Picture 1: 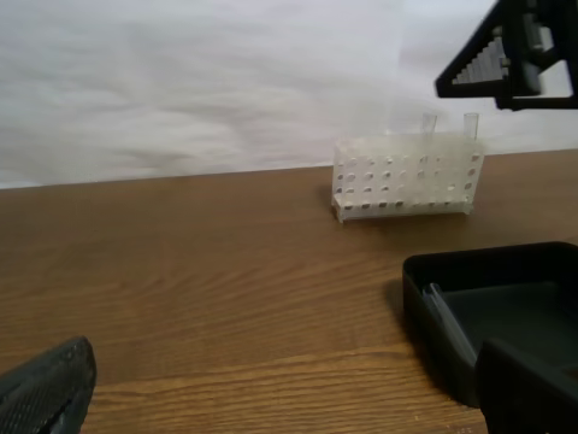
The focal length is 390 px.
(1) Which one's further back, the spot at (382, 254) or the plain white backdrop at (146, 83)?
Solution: The plain white backdrop at (146, 83).
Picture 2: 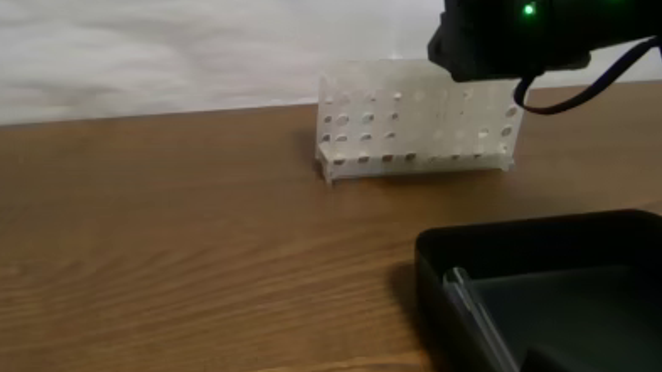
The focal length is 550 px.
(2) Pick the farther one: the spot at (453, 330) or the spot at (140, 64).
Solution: The spot at (140, 64).
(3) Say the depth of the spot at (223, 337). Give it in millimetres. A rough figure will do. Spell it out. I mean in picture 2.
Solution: Three hundred twenty-nine millimetres.
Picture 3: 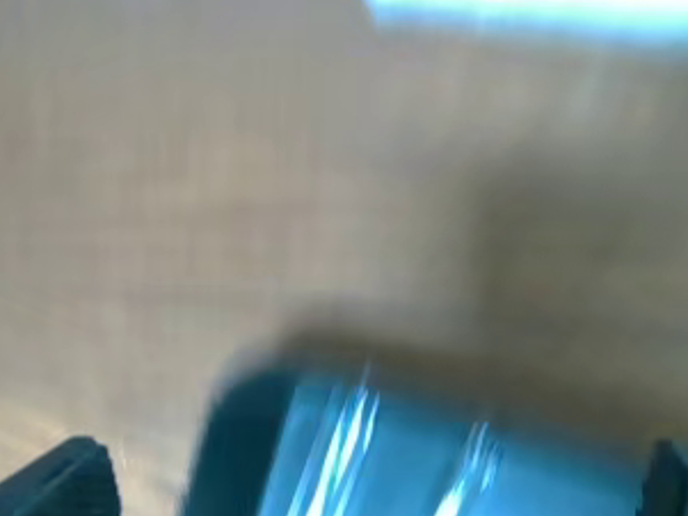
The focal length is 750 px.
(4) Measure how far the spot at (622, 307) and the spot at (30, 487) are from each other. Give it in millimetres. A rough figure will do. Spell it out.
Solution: Two hundred six millimetres.
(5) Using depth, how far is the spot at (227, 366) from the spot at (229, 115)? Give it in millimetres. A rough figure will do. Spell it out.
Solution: One hundred four millimetres.
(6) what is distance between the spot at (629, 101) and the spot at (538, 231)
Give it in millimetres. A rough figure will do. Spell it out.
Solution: Fifty-seven millimetres.
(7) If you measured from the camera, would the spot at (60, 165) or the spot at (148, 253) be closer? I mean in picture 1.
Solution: The spot at (148, 253).
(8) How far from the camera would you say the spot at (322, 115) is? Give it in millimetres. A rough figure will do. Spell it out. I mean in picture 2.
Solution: Four hundred eighty-one millimetres.
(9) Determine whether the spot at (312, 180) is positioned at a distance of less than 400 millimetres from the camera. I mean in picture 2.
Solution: No.
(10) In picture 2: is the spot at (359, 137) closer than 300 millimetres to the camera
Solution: No.
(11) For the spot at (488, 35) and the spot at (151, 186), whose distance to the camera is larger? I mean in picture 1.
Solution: The spot at (151, 186).
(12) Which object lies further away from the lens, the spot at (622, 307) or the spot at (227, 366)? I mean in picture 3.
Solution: The spot at (227, 366).
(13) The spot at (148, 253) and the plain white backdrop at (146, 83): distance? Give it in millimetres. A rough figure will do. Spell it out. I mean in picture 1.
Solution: Two hundred fifty-eight millimetres.
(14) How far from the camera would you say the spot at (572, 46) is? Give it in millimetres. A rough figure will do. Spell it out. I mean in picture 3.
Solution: Two hundred seventy-two millimetres.
